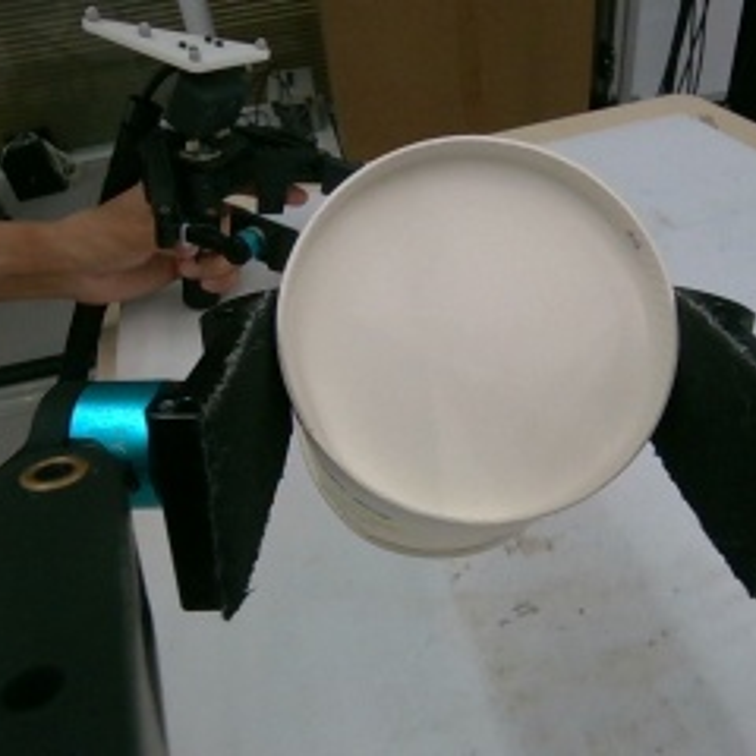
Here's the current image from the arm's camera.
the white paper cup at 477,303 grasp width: 2.2 inches
